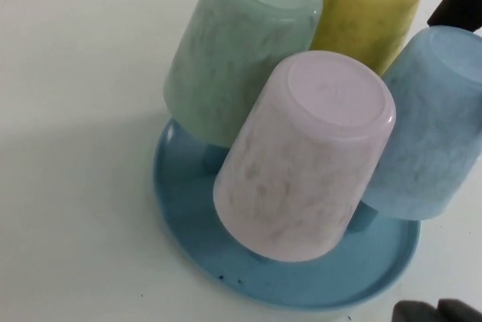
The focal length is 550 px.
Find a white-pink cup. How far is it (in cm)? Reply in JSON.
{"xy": [304, 156], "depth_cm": 24.2}
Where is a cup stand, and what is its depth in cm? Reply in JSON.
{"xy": [377, 249], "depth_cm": 40.3}
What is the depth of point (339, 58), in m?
0.255
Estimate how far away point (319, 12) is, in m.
0.269
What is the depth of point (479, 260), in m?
0.417
